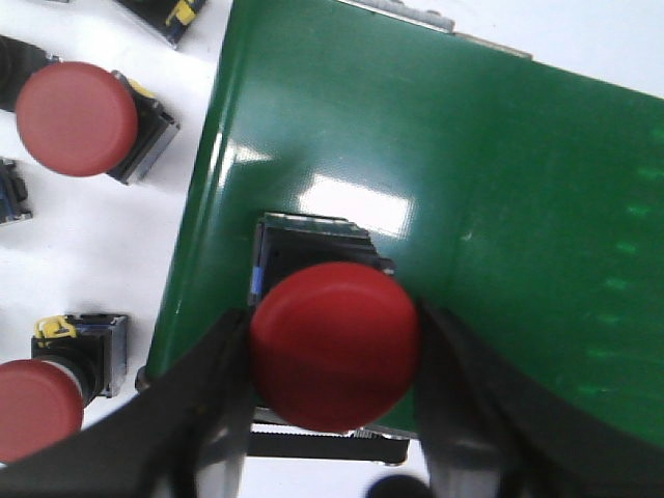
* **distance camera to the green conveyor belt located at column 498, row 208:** 19.5 cm
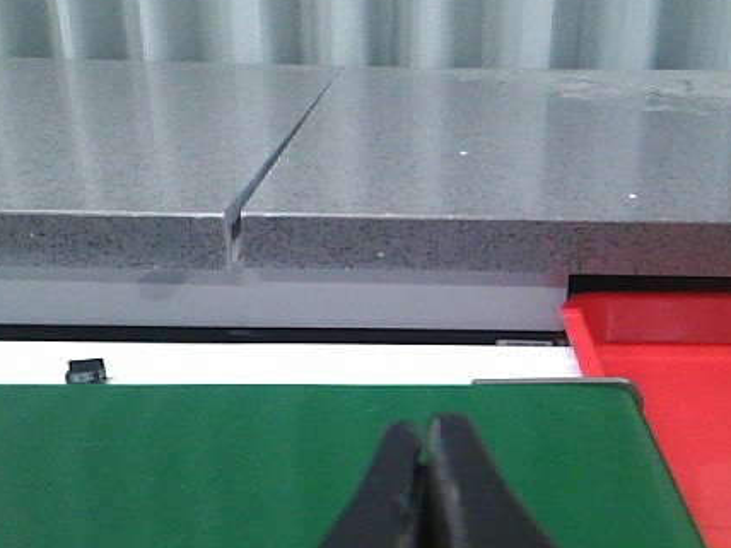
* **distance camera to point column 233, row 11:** 111.6 cm
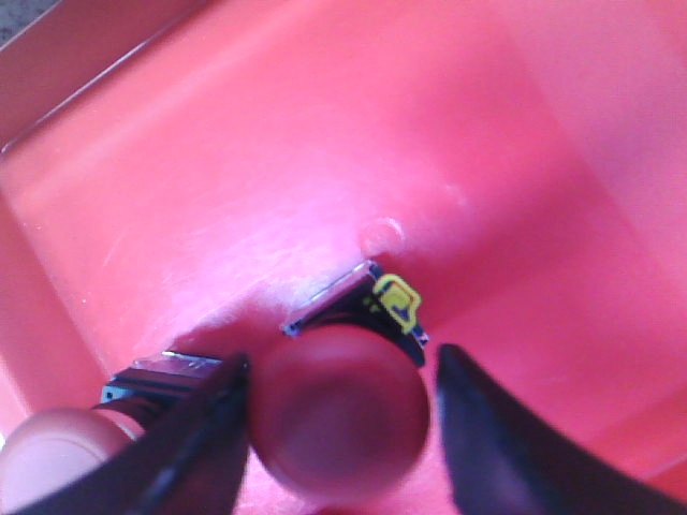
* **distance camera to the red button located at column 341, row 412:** 9.7 cm
